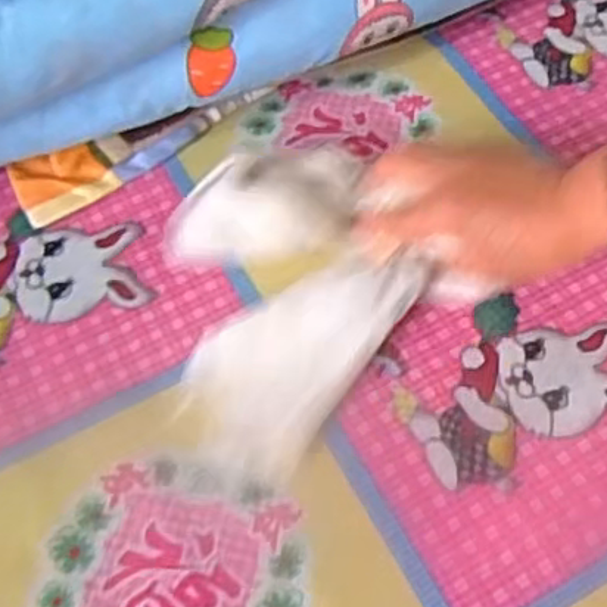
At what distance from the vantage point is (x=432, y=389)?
0.50 meters

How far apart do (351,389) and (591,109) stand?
27.7 cm

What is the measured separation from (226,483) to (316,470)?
5.0cm

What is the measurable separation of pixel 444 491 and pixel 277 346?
0.13 meters

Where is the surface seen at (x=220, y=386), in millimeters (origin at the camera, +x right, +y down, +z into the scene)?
(-47, 48, 510)

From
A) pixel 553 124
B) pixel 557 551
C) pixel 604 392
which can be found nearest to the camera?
pixel 557 551

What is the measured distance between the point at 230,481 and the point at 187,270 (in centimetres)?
14.1

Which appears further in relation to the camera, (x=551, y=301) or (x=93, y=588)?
(x=551, y=301)

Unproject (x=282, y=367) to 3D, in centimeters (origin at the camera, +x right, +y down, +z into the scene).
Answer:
(-1.2, 3.8, 51.3)

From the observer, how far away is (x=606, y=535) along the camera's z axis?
444 millimetres

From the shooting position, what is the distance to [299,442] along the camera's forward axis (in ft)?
1.61

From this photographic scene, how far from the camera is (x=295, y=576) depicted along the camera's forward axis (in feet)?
1.47

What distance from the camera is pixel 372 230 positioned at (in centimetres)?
53.3

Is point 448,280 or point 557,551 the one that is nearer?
point 557,551

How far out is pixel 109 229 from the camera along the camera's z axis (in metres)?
0.58

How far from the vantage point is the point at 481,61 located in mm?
641

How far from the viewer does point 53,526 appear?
0.47 m

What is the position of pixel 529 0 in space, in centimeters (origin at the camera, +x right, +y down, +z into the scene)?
(17.5, -23.3, 66.8)

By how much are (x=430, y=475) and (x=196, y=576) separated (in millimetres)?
134

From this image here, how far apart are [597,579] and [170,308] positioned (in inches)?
11.38

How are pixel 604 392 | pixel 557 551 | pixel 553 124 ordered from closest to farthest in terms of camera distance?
pixel 557 551 → pixel 604 392 → pixel 553 124

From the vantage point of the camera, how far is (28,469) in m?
0.49

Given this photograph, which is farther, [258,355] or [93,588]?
[258,355]
